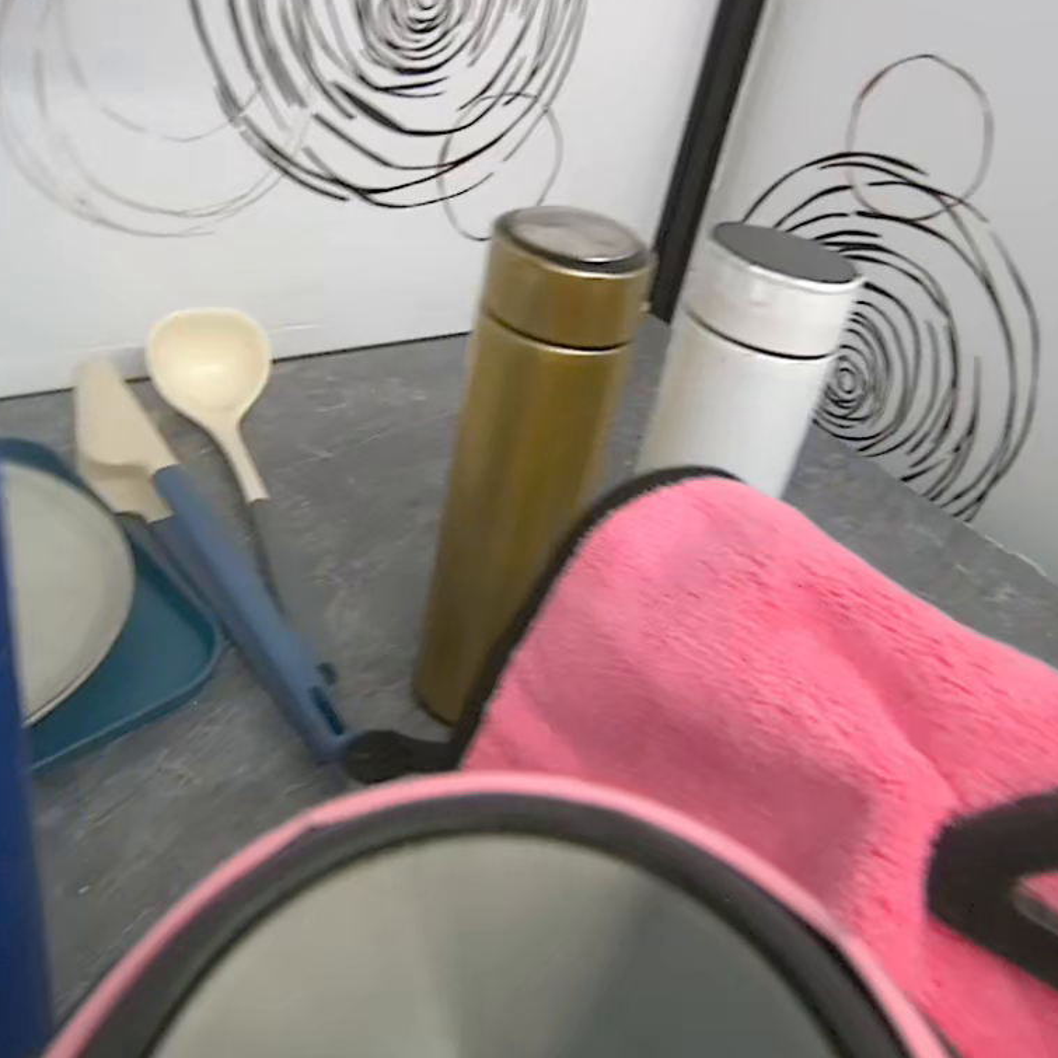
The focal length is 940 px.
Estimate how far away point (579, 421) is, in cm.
36.5
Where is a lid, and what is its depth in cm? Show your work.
Position in the image: (564, 269)
Edge pixels: (490, 261), (646, 292)
Size in the image = √((646 - 490)² + (292 - 261)²) = 159 px
True size ≈ 5.8 cm
Distance from the camera = focal length × true size / size in the image = 940 × 5.8 / 159 = 34.3 cm
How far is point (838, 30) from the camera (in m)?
0.771
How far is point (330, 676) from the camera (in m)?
0.447
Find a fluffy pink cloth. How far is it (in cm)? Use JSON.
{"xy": [826, 725], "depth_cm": 18.1}
